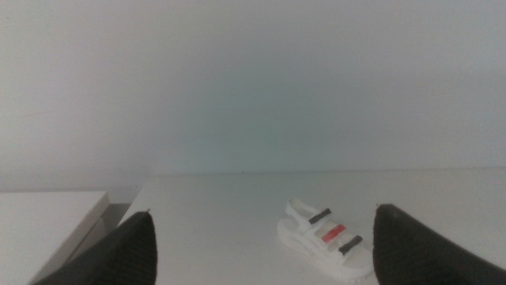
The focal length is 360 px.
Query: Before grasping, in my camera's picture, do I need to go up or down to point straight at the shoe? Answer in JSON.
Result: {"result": "down"}
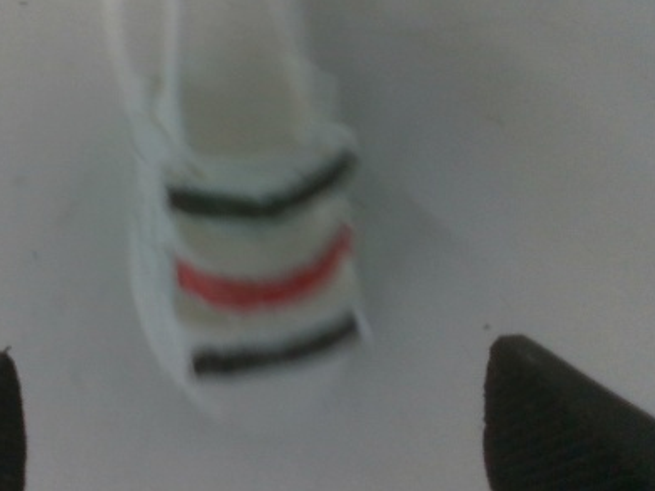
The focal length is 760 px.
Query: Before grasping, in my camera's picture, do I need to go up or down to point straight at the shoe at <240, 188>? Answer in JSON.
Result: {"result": "up"}
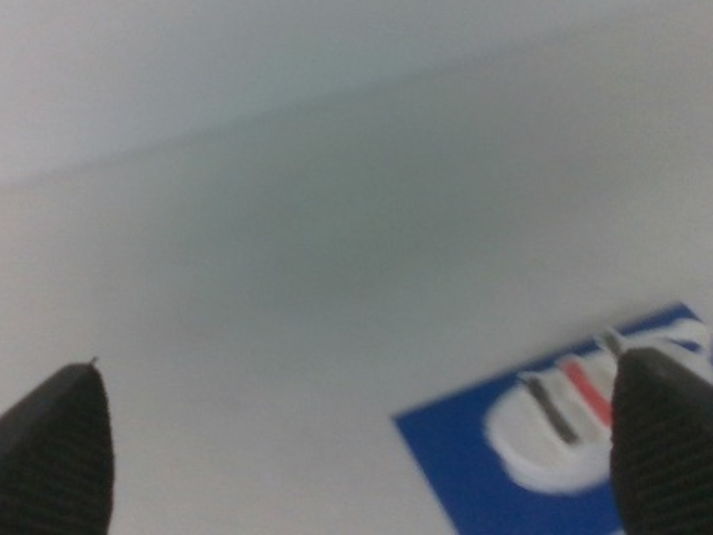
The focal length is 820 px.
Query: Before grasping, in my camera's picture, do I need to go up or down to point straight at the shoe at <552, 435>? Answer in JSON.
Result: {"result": "down"}
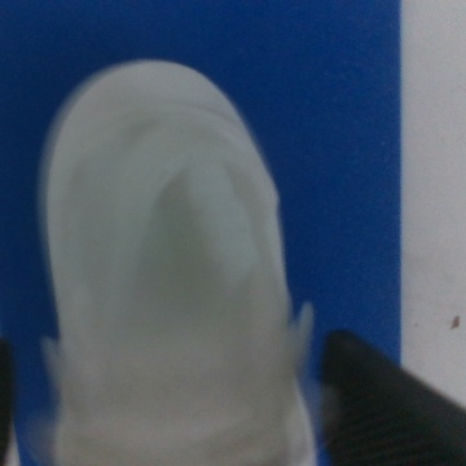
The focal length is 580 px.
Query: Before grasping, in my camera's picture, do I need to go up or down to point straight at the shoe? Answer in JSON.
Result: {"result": "up"}
